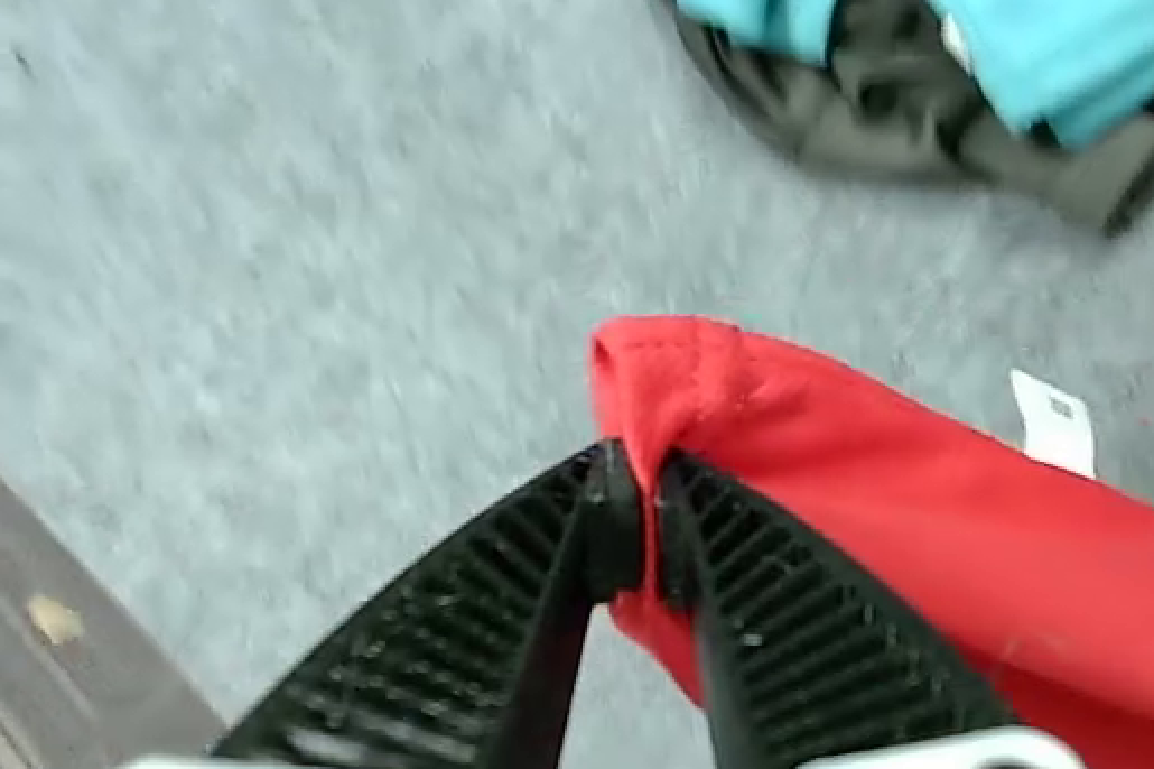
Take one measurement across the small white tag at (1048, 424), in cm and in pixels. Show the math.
True size ~ 1.6 cm
Opposite edges: (1025, 429), (1089, 417)
Size in the image = sqrt((1089 - 1025)**2 + (429 - 417)**2) = 65 px
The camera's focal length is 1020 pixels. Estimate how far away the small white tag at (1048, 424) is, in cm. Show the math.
Distance = focal length * true size / size in the image = 1020 * 1.6 / 65 = 25.1 cm
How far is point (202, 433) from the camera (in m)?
0.323
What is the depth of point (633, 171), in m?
0.308
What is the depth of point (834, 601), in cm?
9.9
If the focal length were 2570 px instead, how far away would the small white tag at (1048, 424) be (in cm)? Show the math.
Distance = focal length * true size / size in the image = 2570 * 1.6 / 65 = 63.3 cm
